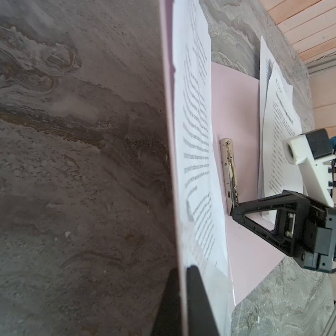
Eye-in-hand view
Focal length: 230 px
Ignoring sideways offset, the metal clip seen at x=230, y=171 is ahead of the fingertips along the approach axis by 214 mm.
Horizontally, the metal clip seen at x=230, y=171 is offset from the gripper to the right.
